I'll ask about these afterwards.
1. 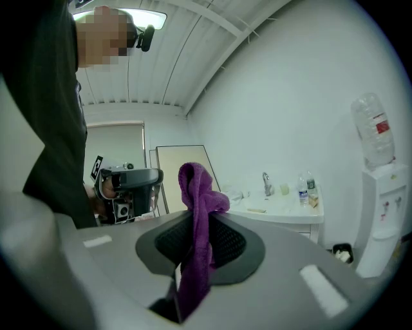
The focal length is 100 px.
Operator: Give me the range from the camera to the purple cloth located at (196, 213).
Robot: 0.09 m
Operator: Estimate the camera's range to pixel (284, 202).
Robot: 0.71 m
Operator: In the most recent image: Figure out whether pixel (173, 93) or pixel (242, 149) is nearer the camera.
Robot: pixel (242, 149)
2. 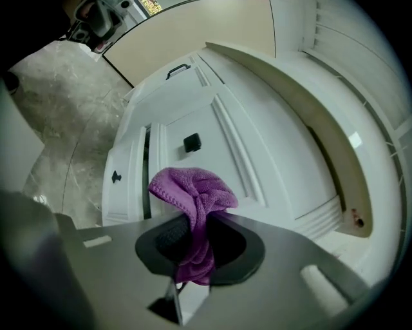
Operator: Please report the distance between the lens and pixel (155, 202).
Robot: 0.15 m
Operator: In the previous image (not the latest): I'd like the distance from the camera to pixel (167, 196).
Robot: 1.22 m
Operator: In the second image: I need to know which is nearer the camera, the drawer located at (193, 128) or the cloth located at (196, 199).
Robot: the cloth
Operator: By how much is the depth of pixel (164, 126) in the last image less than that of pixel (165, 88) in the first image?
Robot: 1.28 m
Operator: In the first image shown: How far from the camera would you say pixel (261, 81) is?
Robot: 0.84 m
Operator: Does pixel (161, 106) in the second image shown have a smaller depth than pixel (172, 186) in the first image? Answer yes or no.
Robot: yes
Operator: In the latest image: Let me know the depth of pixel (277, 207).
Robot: 0.09 m
